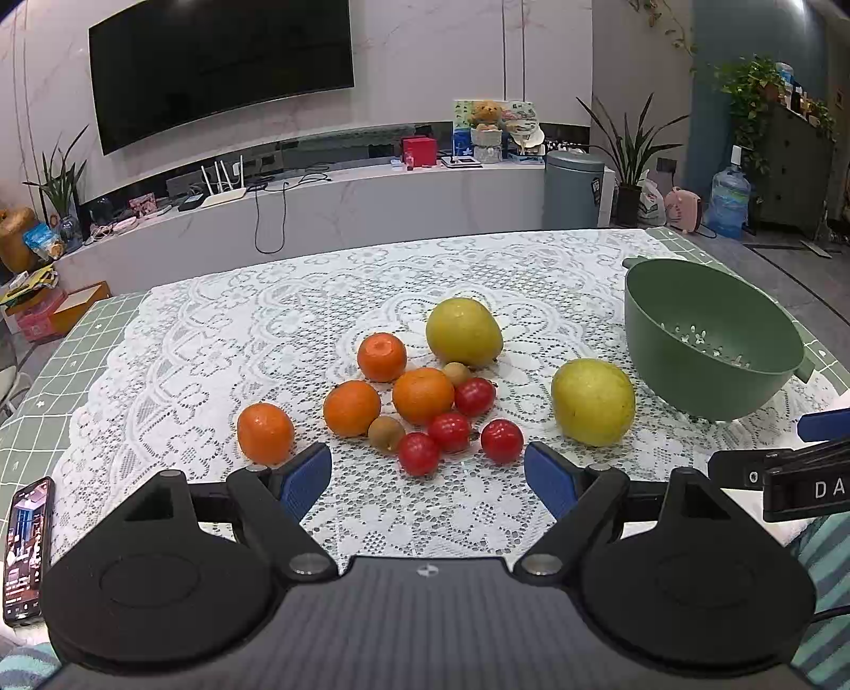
**Is the large yellow-green pear-shaped fruit @ x=461, y=331 narrow enough for fingers limited to a 31 millimetres opening? Answer yes or no.**
no

**Relative to the small bright orange mandarin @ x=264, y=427, which way is the large yellow-green pear-shaped fruit @ x=461, y=331 in the photo: right or left?**
right

